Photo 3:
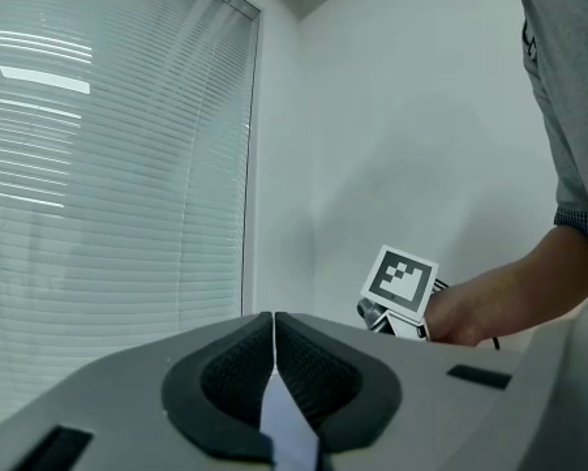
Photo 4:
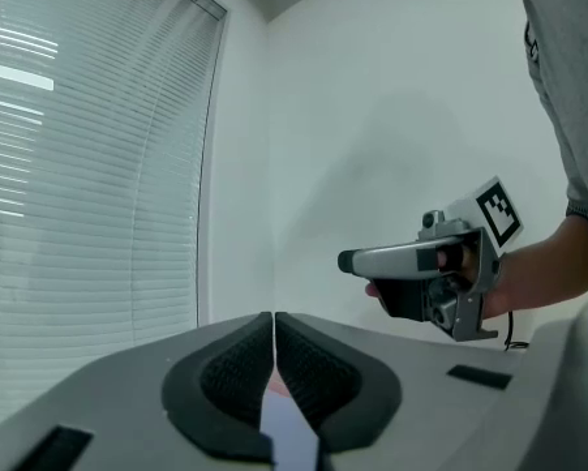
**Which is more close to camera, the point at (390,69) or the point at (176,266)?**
The point at (176,266)

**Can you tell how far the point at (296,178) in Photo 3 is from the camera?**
696 mm

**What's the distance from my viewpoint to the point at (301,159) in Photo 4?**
685 mm

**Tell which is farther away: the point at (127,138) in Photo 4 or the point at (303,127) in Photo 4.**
The point at (303,127) in Photo 4

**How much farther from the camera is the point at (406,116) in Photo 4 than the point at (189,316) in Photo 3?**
101 mm

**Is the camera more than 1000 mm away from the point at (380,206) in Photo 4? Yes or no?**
No

